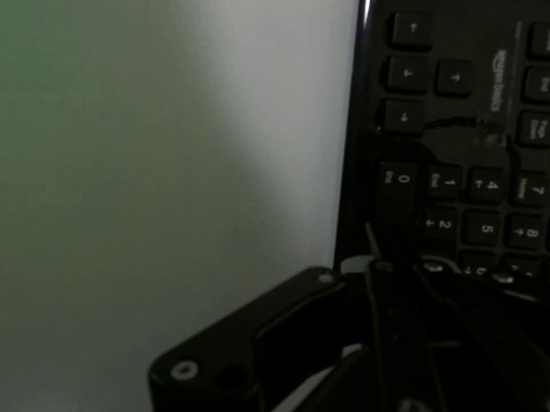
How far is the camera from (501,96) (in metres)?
0.179

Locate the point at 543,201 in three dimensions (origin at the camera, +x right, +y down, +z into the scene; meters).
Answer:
(0.118, -0.002, 0.177)

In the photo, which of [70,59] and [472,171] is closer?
[472,171]

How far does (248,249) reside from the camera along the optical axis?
8.03 inches

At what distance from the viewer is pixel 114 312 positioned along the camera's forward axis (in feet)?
0.684

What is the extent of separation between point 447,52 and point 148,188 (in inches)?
5.88

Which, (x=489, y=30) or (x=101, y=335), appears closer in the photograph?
(x=489, y=30)

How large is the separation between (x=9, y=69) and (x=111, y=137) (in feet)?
0.177

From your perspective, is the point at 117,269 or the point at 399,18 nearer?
the point at 399,18

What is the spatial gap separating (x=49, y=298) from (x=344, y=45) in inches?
7.26

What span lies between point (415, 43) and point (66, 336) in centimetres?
21.2

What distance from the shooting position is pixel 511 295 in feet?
0.355

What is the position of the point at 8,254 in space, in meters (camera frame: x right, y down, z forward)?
(-0.125, 0.023, 0.208)

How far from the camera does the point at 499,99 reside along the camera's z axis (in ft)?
0.586

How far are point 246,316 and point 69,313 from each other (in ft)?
0.464

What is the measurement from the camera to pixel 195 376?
8.5 centimetres

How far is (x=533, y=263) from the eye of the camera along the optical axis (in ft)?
0.587

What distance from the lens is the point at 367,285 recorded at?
0.117m

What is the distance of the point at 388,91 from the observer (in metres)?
0.183

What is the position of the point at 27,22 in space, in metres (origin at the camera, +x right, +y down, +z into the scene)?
(-0.111, -0.083, 0.200)

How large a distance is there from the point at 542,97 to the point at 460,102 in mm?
35
